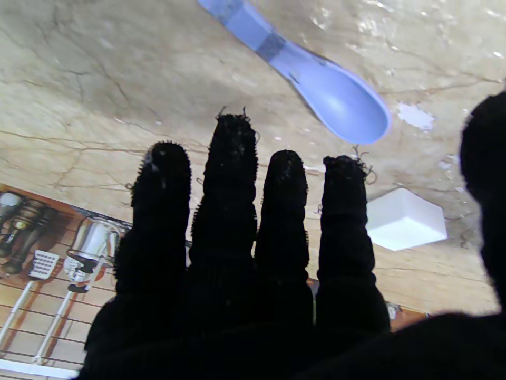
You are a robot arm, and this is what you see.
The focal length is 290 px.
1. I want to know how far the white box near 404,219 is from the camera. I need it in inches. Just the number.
9.2
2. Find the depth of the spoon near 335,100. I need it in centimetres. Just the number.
16.3
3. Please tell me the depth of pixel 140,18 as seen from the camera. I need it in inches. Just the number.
5.9
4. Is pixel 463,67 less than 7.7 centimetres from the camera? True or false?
False
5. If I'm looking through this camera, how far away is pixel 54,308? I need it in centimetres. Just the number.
45.8
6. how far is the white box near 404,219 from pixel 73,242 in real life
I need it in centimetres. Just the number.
53.0
